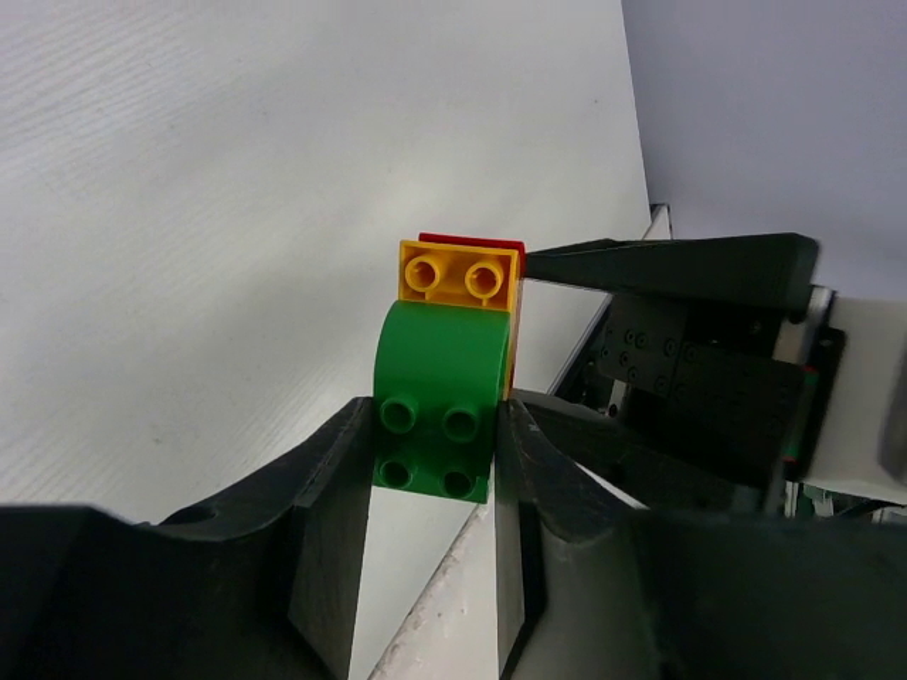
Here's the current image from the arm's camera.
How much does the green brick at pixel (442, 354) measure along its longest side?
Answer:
Roughly 49 millimeters.
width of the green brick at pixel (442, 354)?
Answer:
31 millimeters, roughly.
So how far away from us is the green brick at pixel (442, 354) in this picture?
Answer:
About 138 millimeters from the camera.
